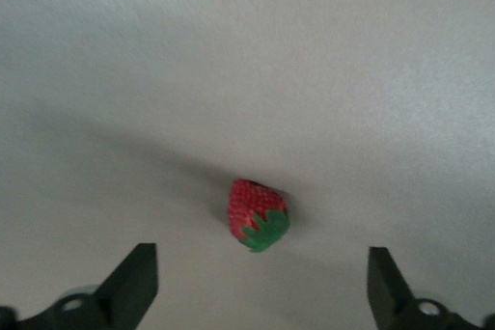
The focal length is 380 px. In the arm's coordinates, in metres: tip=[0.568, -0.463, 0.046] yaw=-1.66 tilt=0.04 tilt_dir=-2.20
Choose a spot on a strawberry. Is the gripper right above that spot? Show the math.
Strawberry: at (257, 209)
Where the gripper would land: (264, 243)
Offset right in the image ≈ -0.004 m
Offset up in the image ≈ 0.018 m
Image right, in the arm's axes = (cos(yaw), sin(yaw)) = (cos(-1.66), sin(-1.66)) = (-0.089, -0.996)
Image up, in the arm's axes = (-sin(yaw), cos(yaw)) = (0.996, -0.089)
Move = offset right × image right + offset up × image up = -0.004 × (-0.089, -0.996) + 0.018 × (0.996, -0.089) = (0.018, 0.002) m
Goal = tip + move = (0.568, -0.463) + (0.018, 0.002) = (0.586, -0.461) m
Length of the move = √(0.018² + 0.002²) = 0.018 m
Lined up (within 0.02 m)? 0.018 < 0.02, so yes
